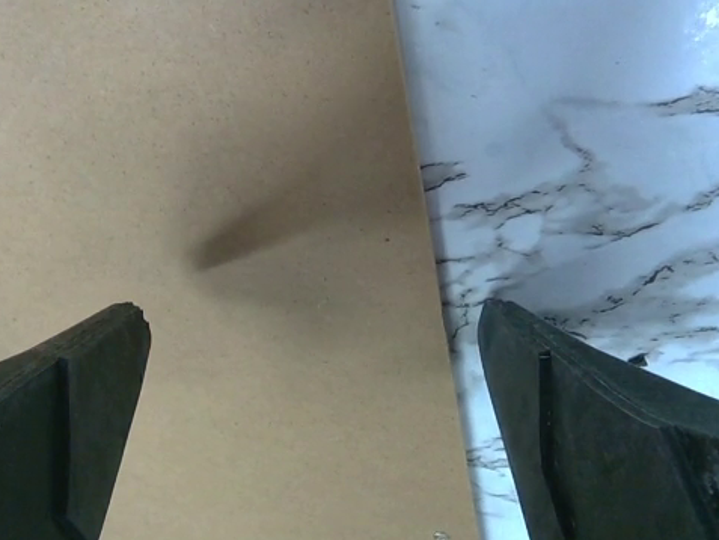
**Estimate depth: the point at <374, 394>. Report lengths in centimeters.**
18.0 cm

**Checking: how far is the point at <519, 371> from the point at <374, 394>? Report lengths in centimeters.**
6.4 cm

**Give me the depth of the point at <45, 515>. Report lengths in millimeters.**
98 mm

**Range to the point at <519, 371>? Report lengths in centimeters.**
12.5 cm

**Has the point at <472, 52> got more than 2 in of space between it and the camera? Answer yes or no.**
yes

